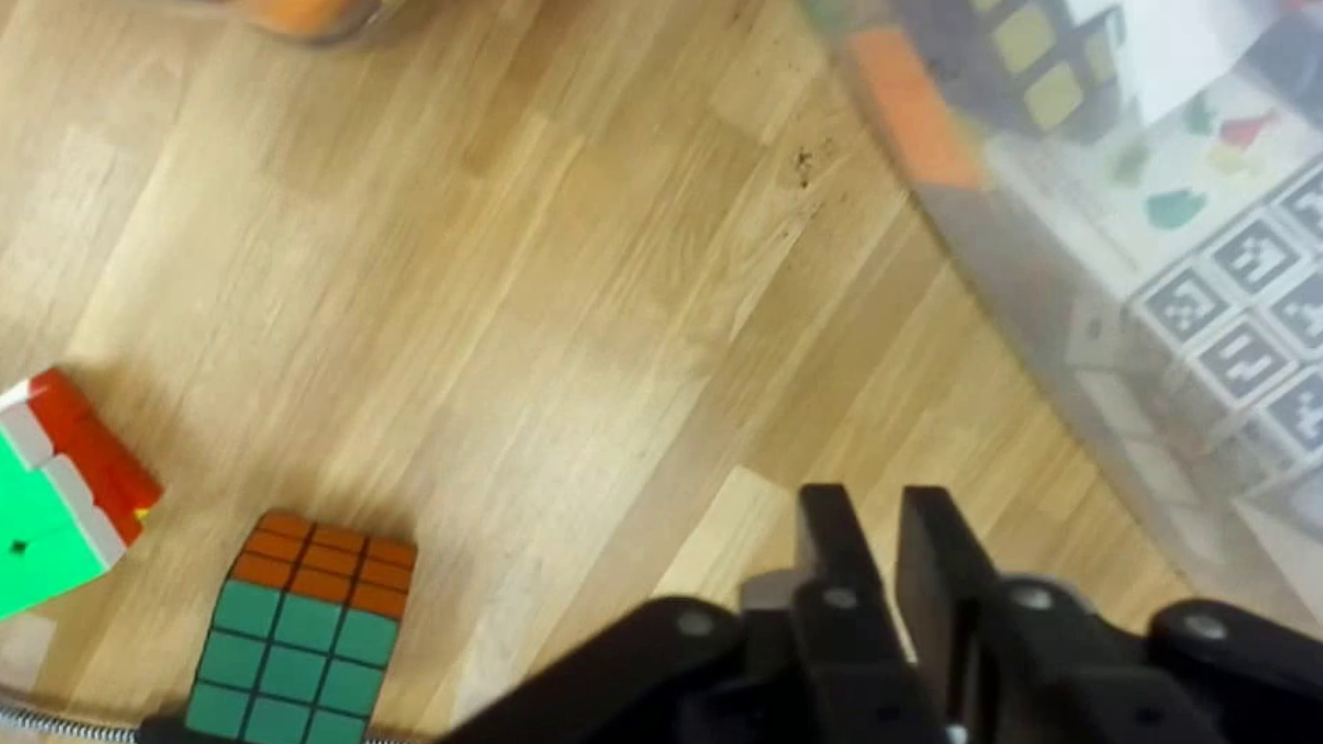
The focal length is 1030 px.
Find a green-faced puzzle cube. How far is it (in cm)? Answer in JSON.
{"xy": [309, 611], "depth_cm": 32.1}
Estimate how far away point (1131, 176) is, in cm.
24.2
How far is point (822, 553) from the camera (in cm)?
14.4
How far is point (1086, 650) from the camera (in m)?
0.12
